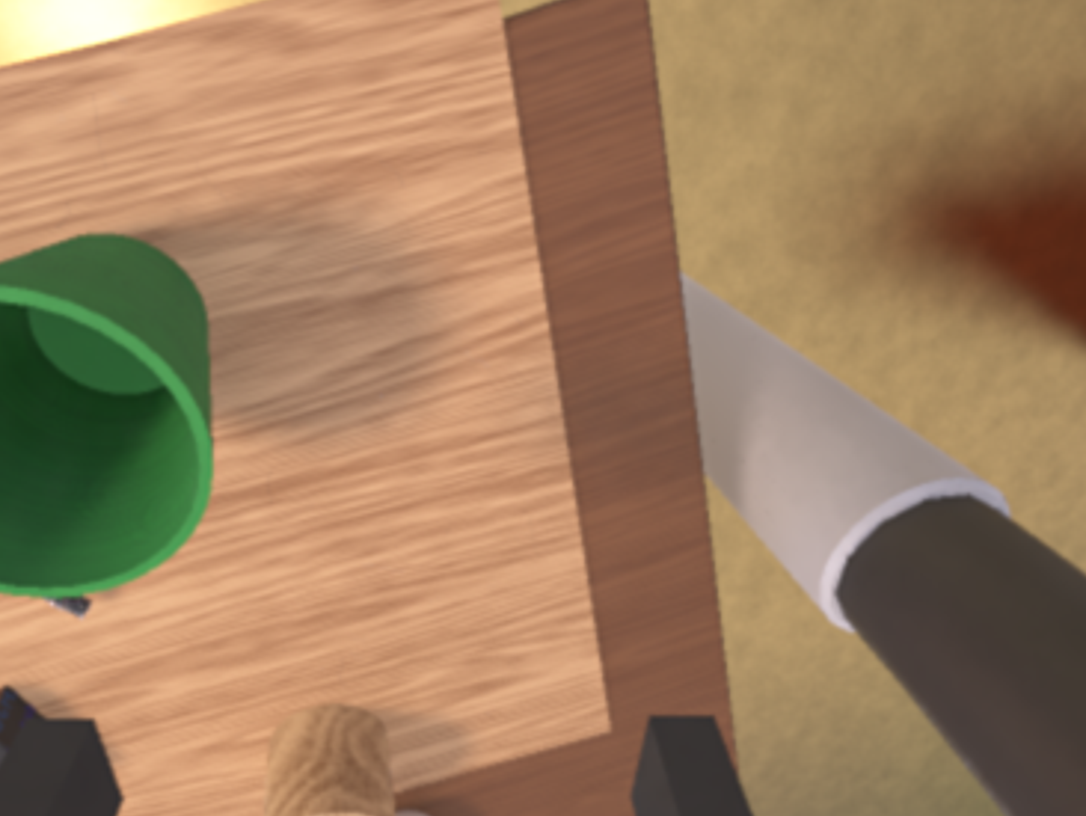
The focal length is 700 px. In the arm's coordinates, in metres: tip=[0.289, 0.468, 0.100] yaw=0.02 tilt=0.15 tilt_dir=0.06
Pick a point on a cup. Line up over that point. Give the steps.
Cup: pixel (25, 419)
Going straight down, the gripper lands at: (345, 367)
Offset right in the picture ≈ -0.092 m
Offset up in the picture ≈ 0.004 m
Picture right, in the arm's axes = (cos(yaw), sin(yaw)) = (cos(0.02), sin(0.02)) = (1.000, 0.020)
Picture up, in the arm's axes = (-sin(yaw), cos(yaw)) = (-0.020, 1.000)
Move = offset right × picture right + offset up × picture up = -0.092 × (1.000, 0.020) + 0.004 × (-0.020, 1.000) = (-0.092, 0.002) m
Goal = tip + move = (0.289, 0.468) + (-0.092, 0.002) = (0.197, 0.470) m
Distance to move = √((-0.092)² + 0.002²) = 0.092 m
Lined up before moving (within 0.02 m)? 0.092 ≥ 0.02, so no
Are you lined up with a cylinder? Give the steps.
Cylinder: pixel (327, 799)
Going straight down, the gripper lands at: (345, 367)
Offset right in the picture ≈ -0.019 m
Offset up in the picture ≈ -0.170 m
Picture right, in the arm's axes = (cos(yaw), sin(yaw)) = (cos(0.02), sin(0.02)) = (1.000, 0.020)
Picture up, in the arm's axes = (-sin(yaw), cos(yaw)) = (-0.020, 1.000)
Move = offset right × picture right + offset up × picture up = -0.019 × (1.000, 0.020) + (-0.170) × (-0.020, 1.000) = (-0.016, -0.170) m
Goal = tip + move = (0.289, 0.468) + (-0.016, -0.170) = (0.273, 0.298) m
Distance to move = √((-0.016)² + (-0.170)²) = 0.171 m
Lined up (within 0.02 m)? 0.171 ≥ 0.02, so no
